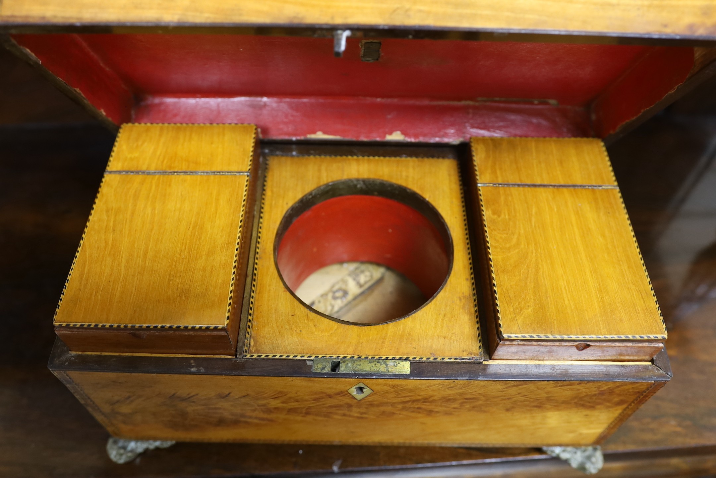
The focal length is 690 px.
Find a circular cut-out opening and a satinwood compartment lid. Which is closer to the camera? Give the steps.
Circular cut-out opening: pixel (363, 251), depth ≈ 47.7 cm
Satinwood compartment lid: pixel (164, 244), depth ≈ 35.4 cm
Depths: 35.4 < 47.7
Closer to the camera: satinwood compartment lid
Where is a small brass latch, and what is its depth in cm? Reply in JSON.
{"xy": [360, 366], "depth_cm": 34.6}
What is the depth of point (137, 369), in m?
0.346
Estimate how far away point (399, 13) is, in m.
0.309
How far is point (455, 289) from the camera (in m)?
0.367
